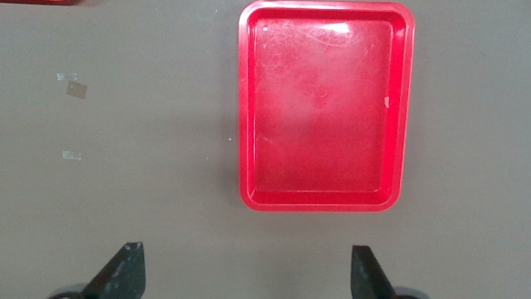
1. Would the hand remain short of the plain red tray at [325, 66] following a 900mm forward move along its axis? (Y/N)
N
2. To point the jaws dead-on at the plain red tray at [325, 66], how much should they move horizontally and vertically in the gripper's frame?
Correction is 96mm right and 106mm up.
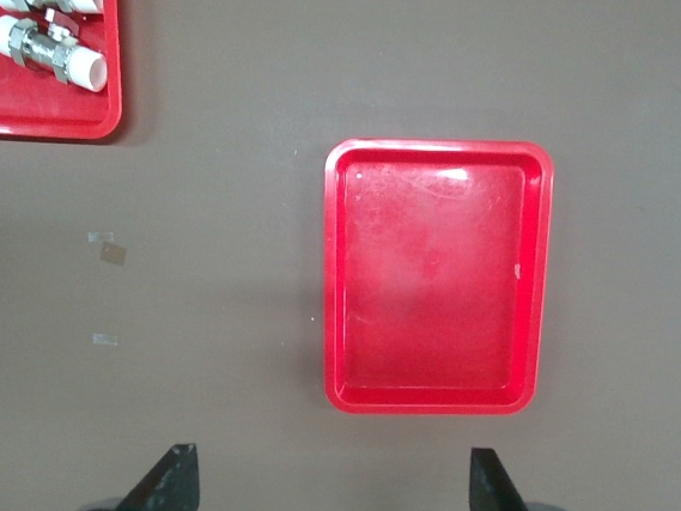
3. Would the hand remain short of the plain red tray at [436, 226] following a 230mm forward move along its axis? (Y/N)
Y
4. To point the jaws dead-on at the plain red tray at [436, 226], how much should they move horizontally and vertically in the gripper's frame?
Correction is 97mm right and 89mm up.
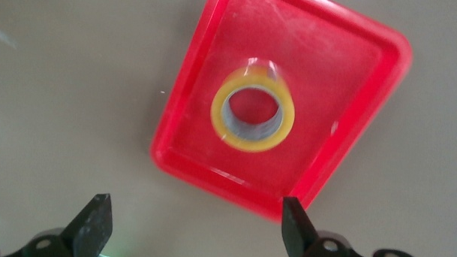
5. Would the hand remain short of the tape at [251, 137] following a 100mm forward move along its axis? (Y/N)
Y
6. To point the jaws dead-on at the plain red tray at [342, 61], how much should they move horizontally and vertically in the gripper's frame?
Correction is 181mm right and 81mm up.
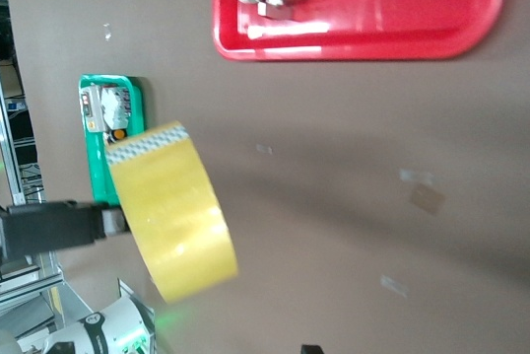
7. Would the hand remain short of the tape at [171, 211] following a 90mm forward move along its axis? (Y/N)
N
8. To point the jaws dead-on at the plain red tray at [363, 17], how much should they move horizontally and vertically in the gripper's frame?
Correction is 161mm right and 232mm up.
